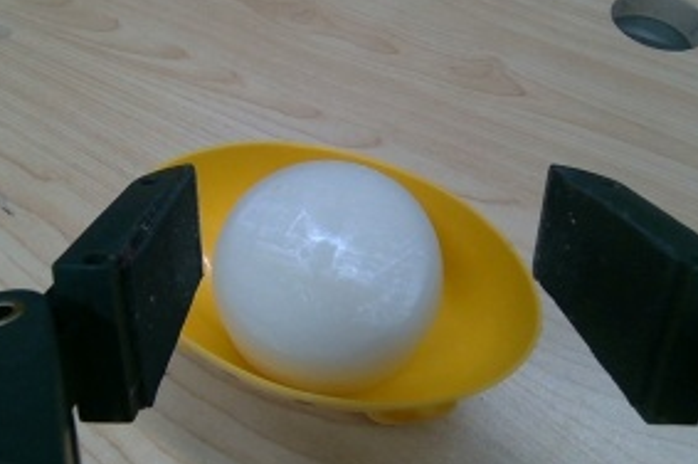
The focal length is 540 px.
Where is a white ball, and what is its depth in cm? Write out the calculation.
Location: (326, 257)
Edges: (246, 194), (408, 357)
Apparent span = √((408 - 246)² + (357 - 194)²) = 230 px
Actual span ≈ 6.4 cm
Depth = focal length · actual span / apparent span = 540 · 6.4 / 230 = 15.0 cm
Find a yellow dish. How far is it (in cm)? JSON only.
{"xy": [477, 346], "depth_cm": 15.2}
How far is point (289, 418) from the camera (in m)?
0.181
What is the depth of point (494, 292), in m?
0.157
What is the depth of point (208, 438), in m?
0.178
